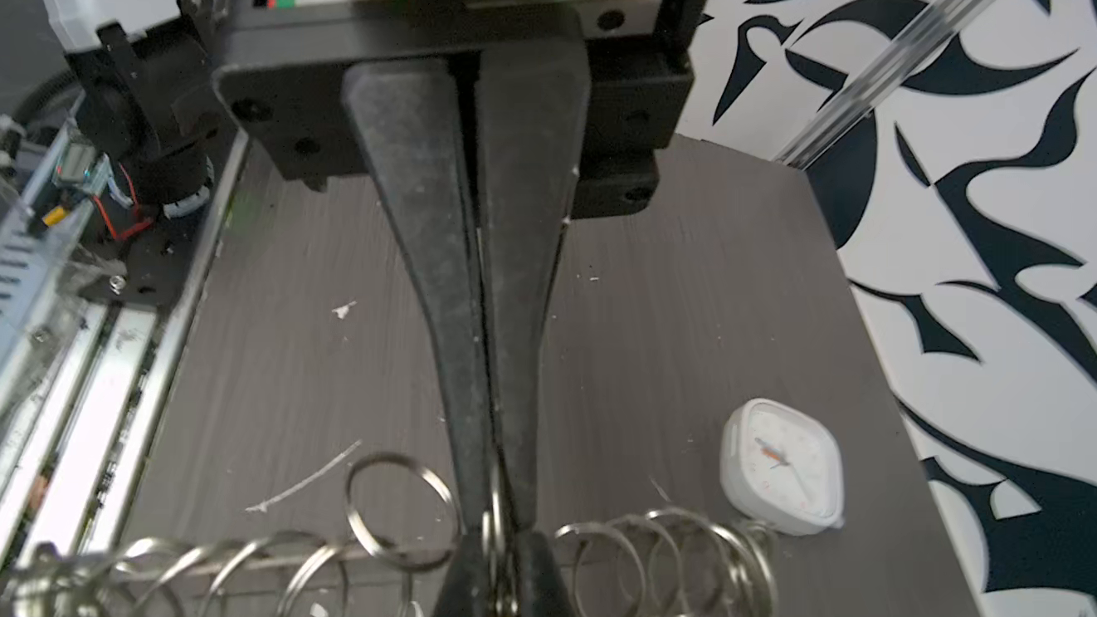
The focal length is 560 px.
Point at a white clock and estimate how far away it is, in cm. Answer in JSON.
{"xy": [782, 476], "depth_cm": 46.9}
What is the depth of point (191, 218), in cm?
42.9
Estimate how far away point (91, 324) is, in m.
0.38
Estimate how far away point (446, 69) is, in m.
0.10
